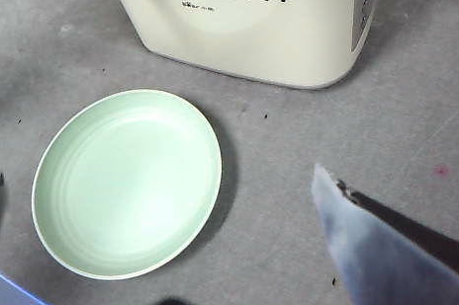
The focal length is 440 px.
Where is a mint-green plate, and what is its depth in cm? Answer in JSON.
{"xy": [128, 179], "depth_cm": 46.1}
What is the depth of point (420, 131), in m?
0.403
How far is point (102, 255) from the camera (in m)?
0.423
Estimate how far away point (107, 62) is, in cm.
56.7
